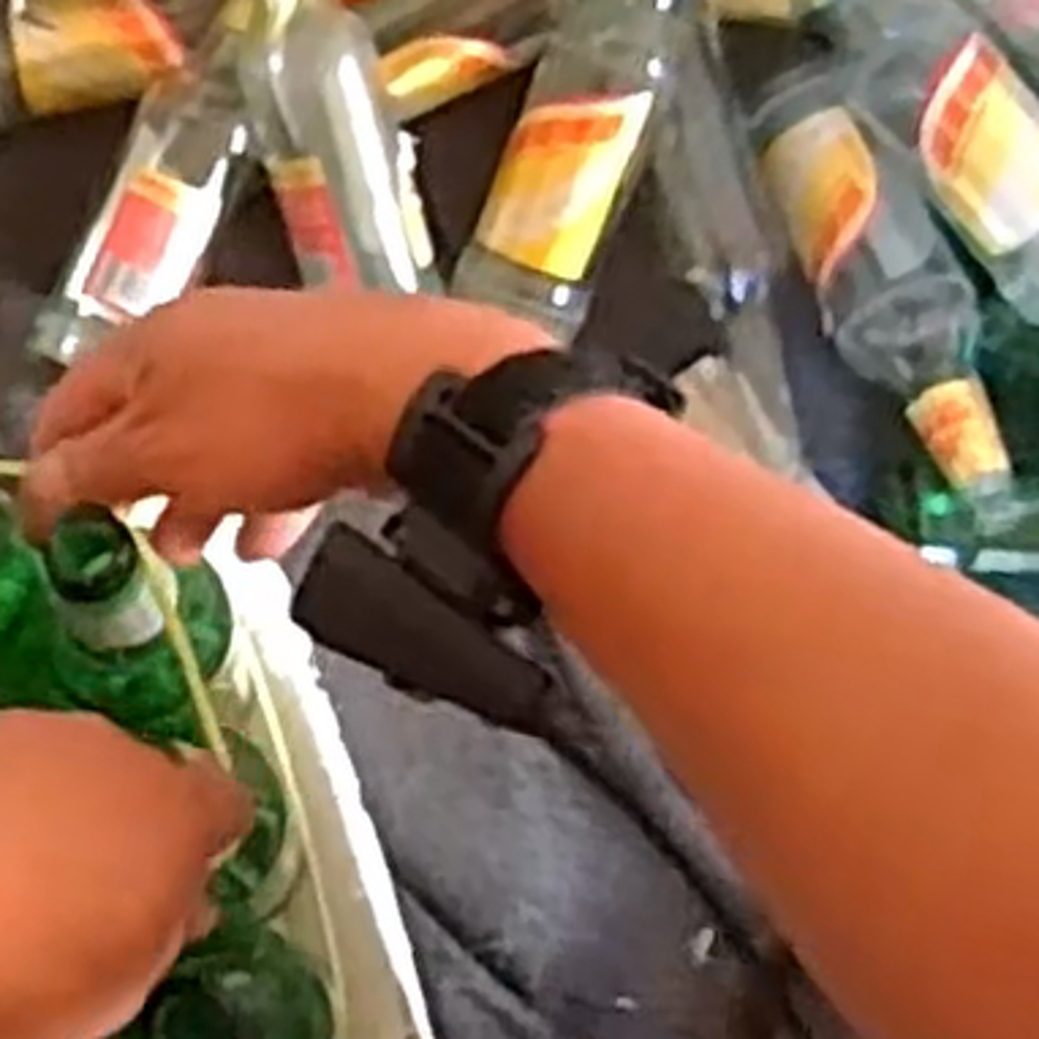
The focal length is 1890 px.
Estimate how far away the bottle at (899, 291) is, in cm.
93.6
